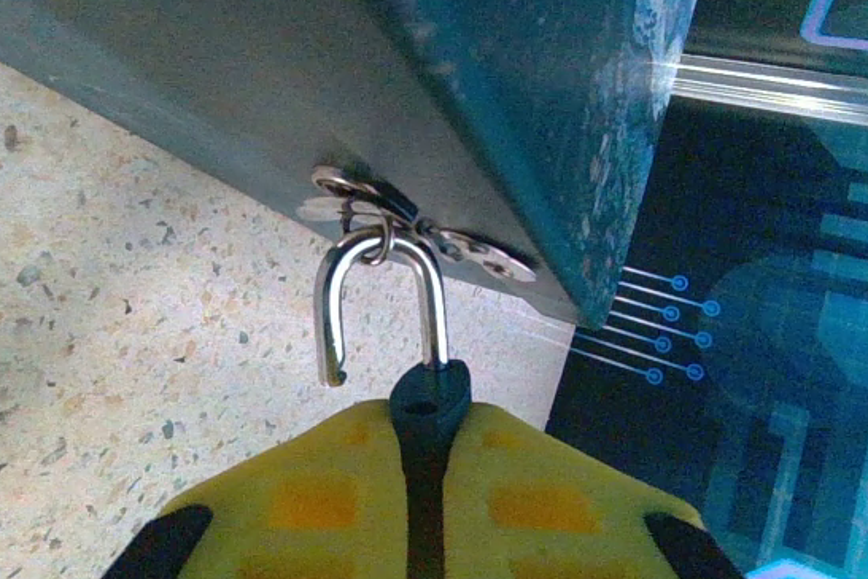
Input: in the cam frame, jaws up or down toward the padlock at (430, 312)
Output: Up.
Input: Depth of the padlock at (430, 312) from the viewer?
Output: 9.7 cm.
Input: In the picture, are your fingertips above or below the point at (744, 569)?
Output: Above.
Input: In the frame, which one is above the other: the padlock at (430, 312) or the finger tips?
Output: The padlock at (430, 312).
